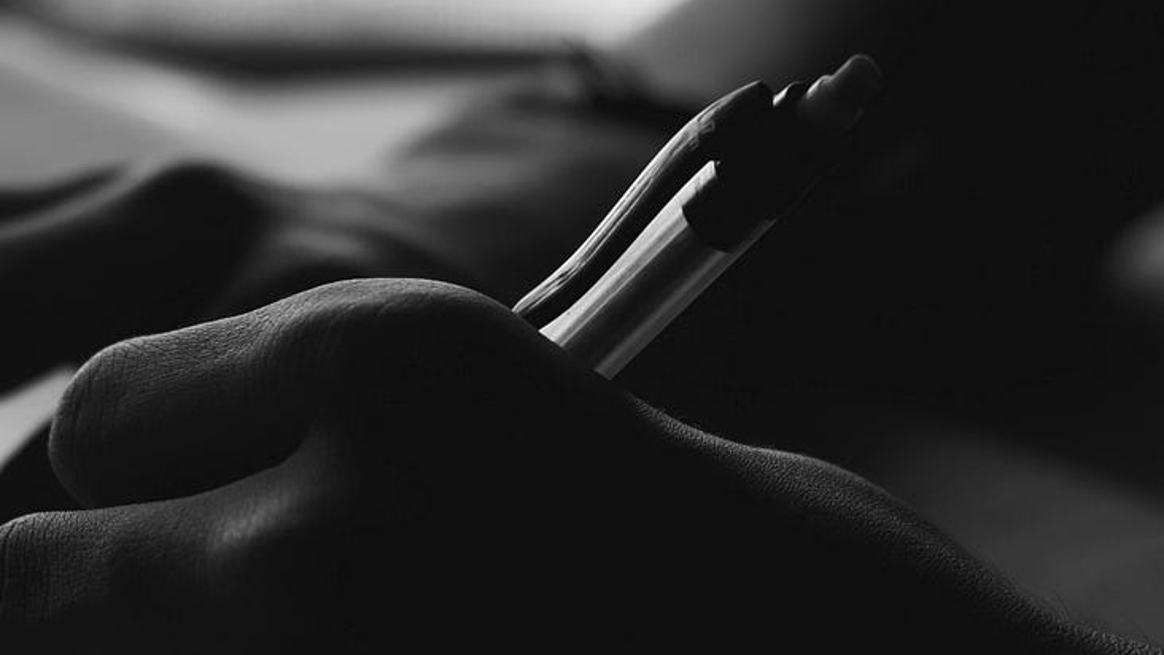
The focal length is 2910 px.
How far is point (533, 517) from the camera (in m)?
0.34
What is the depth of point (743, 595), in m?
0.34
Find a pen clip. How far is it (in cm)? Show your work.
Location: (643, 202)
Edge pixels: (528, 320), (757, 83)
Size in the image = √((757 − 528)² + (320 − 83)²) = 330 px
Physical size ≈ 4.1 cm
Distance from the camera = focal length × physical size ÷ size in the image = 2910 × 4.1 ÷ 330 = 36.2 cm
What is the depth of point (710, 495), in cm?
34.1
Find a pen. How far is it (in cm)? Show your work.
Location: (695, 213)
Edge pixels: (550, 341), (865, 58)
Size in the image = √((865 − 550)² + (341 − 58)²) = 423 px
Physical size ≈ 5.1 cm
Distance from the camera = focal length × physical size ÷ size in the image = 2910 × 5.1 ÷ 423 = 35.1 cm
